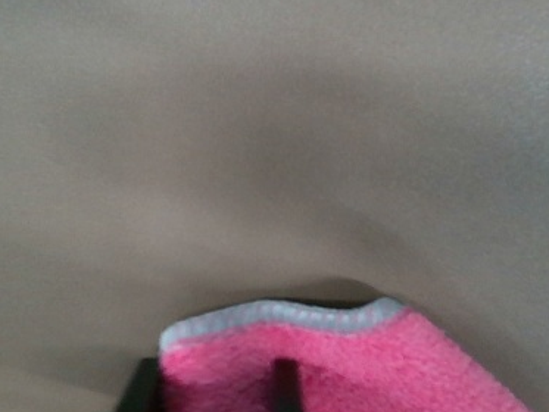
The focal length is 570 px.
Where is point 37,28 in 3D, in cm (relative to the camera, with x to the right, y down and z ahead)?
(-5.7, -4.3, 13.4)

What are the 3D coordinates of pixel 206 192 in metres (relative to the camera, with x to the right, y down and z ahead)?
(-0.017, -0.004, 0.146)

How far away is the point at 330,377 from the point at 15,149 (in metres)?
0.098

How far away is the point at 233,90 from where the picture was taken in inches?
5.45

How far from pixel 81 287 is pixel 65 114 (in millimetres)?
47

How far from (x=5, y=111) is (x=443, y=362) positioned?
0.411 ft

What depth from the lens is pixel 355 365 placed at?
142 mm

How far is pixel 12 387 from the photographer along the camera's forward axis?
16.4cm

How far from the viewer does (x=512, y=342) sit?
15.8 cm

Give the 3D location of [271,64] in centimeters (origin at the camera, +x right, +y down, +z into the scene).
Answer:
(-0.1, -3.4, 13.7)

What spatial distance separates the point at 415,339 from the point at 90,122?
0.317ft

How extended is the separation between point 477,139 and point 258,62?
5.7 centimetres

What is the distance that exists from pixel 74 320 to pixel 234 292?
0.046 metres

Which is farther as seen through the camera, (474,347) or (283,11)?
(474,347)

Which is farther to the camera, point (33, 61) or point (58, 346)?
point (58, 346)

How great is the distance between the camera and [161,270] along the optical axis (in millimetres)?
153

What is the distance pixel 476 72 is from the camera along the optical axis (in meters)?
0.137

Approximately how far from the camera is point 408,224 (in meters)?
0.148

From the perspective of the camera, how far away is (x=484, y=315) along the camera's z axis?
0.512 feet

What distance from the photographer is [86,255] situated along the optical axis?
0.496ft
